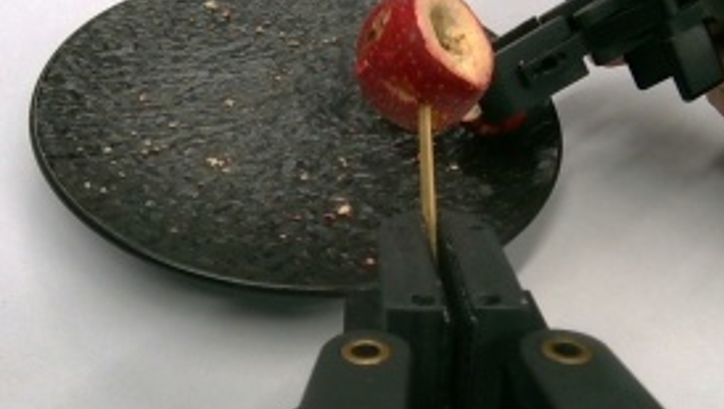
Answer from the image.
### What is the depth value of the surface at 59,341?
The surface at 59,341 sits about 7 inches away.

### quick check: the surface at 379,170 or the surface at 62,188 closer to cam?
The surface at 62,188, it seems.

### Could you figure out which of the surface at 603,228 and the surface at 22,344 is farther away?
the surface at 603,228

